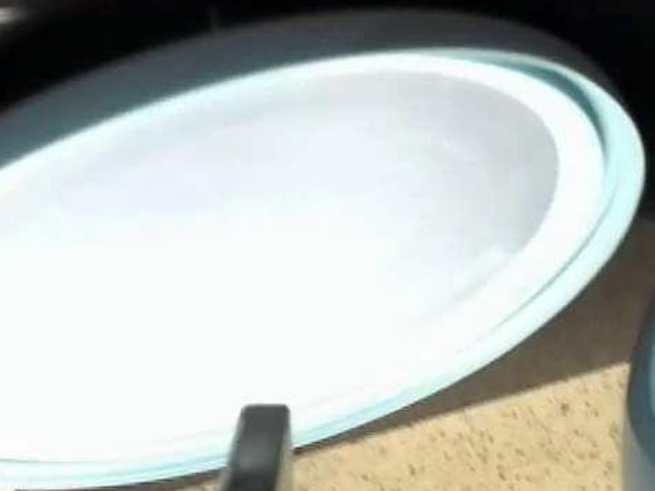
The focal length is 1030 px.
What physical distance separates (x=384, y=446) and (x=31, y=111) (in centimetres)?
36.4

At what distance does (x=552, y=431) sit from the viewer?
53.6cm

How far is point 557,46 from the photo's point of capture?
0.229m

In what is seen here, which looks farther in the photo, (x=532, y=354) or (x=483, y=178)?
(x=532, y=354)

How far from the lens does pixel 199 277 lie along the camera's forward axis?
27.7cm

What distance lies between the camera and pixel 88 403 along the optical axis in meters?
0.312

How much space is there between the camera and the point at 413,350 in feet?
1.138

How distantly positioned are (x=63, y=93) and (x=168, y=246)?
0.073 m

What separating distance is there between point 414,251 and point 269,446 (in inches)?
6.75

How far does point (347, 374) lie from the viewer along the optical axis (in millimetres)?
351

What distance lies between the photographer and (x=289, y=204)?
0.854 feet

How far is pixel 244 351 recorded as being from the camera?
0.322 metres

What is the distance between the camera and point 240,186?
244mm

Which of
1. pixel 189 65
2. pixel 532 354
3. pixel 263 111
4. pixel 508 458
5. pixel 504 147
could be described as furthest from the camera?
pixel 508 458

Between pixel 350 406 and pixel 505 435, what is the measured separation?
19.9 cm

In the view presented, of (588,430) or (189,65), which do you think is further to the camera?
(588,430)

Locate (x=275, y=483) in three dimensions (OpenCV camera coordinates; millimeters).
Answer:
(-7, 31, 130)

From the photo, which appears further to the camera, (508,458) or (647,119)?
(508,458)

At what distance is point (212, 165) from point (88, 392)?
10.6cm

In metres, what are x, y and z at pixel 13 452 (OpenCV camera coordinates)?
(-0.095, 0.063, 0.313)

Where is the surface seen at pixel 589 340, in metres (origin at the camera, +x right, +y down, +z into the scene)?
(0.105, 0.038, 0.403)

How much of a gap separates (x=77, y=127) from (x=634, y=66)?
14.4cm

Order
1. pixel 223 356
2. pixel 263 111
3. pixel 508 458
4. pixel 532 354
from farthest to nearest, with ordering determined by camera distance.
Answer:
pixel 508 458
pixel 532 354
pixel 223 356
pixel 263 111
